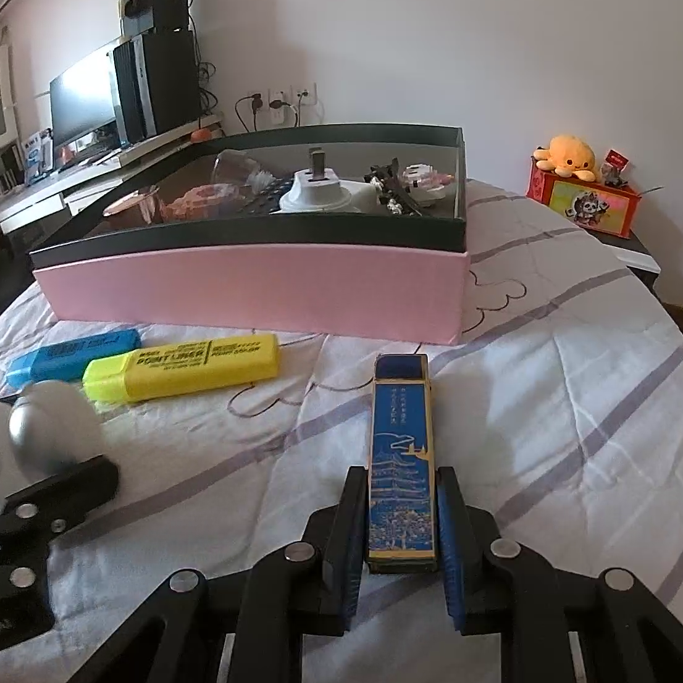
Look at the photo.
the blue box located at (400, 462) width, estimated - 0.019 meters.
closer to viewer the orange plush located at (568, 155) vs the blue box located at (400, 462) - The blue box.
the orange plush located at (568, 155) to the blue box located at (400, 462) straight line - 1.103 meters.
